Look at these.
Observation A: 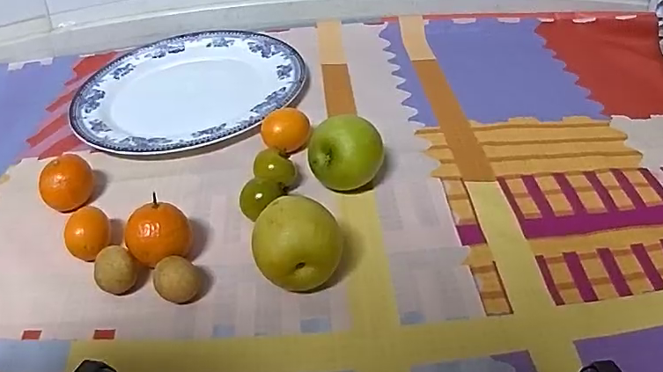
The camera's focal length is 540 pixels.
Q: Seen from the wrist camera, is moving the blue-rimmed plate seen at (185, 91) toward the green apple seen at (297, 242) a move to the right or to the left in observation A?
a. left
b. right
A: b
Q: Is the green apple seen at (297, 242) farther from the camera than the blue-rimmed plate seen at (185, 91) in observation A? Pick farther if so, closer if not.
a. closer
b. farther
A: a
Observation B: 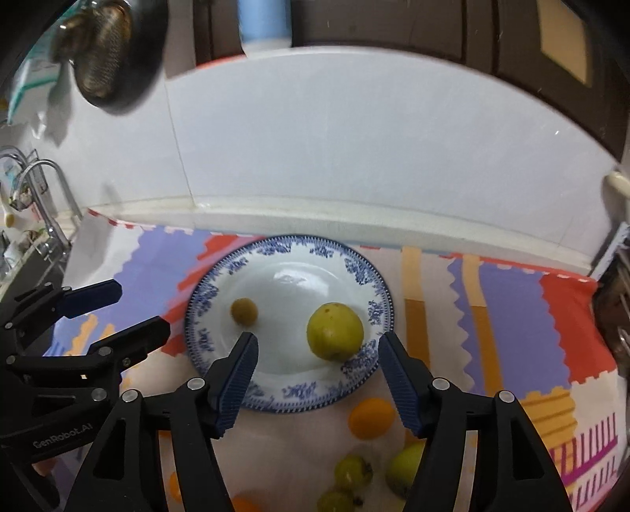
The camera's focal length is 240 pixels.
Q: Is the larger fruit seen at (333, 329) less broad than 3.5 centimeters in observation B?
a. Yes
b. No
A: b
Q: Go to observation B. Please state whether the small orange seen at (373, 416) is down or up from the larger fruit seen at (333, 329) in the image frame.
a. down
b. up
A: a
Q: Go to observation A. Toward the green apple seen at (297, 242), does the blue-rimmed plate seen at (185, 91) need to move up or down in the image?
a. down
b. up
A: a
